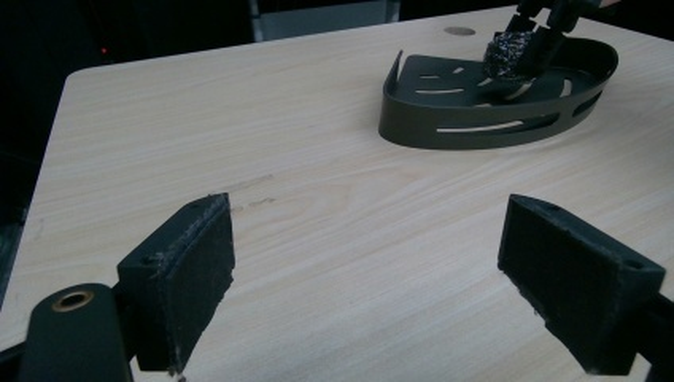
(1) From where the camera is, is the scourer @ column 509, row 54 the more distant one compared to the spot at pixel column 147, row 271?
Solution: Yes
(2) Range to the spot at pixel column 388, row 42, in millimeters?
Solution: 498 millimeters
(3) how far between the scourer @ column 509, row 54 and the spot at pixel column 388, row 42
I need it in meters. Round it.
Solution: 0.21 meters
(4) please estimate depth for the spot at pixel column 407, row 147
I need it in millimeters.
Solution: 304 millimeters
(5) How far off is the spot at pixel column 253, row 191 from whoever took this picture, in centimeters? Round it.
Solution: 26 centimeters
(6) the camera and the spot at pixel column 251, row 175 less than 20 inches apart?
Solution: Yes
